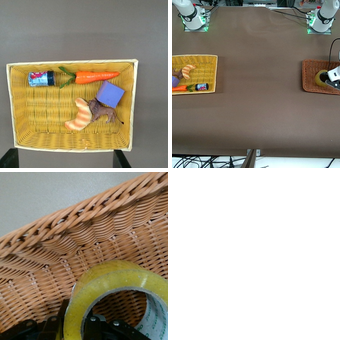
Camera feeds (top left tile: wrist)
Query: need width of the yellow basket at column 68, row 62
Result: roughly 38.2 centimeters
